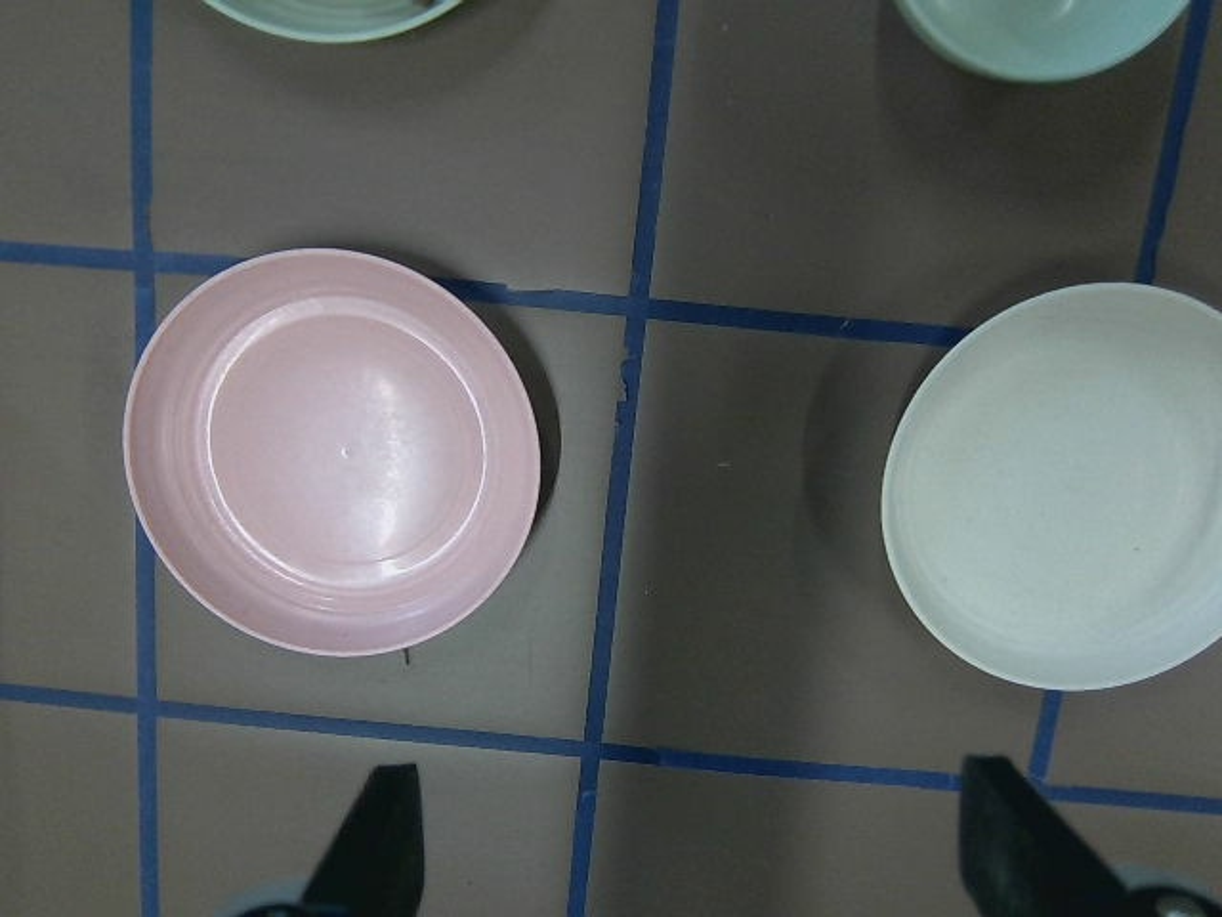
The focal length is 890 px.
Is the pink plate seen at (331, 449)'s width under 10 centimeters? (Y/N)
N
i need the depth for the pink plate seen at (331, 449)
A rough figure will do.
about 45 centimeters
What's the distance between the cream plate seen at (1058, 512) and the pink plate seen at (331, 449)? A rough figure will do.
about 37 centimeters
